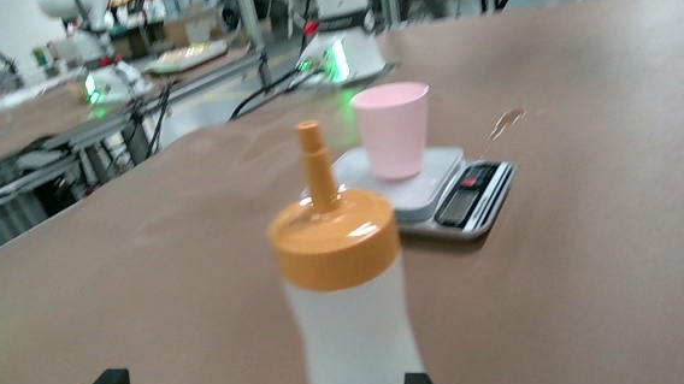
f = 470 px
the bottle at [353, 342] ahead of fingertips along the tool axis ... 1.1in.
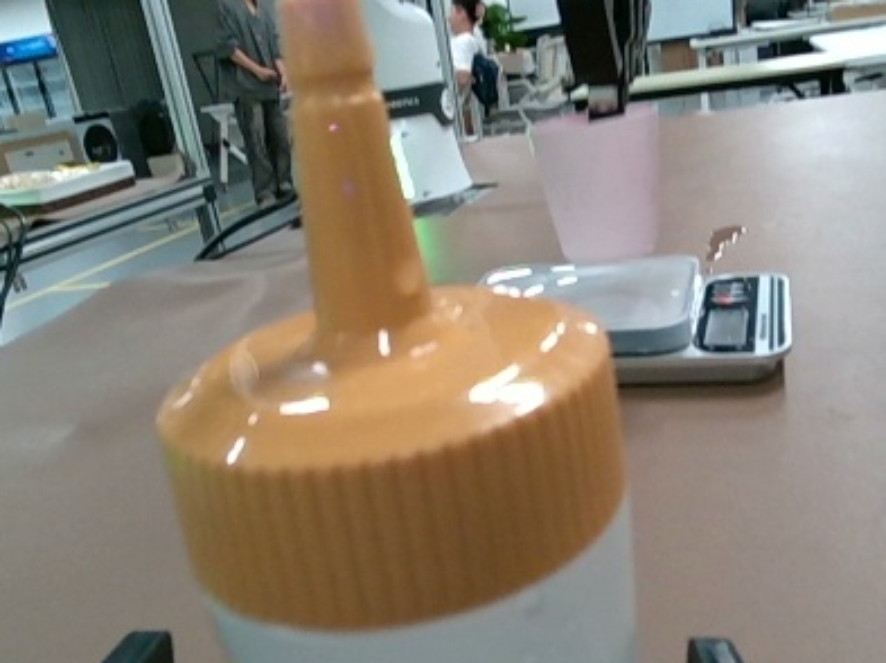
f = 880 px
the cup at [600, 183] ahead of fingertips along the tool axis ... 15.4in.
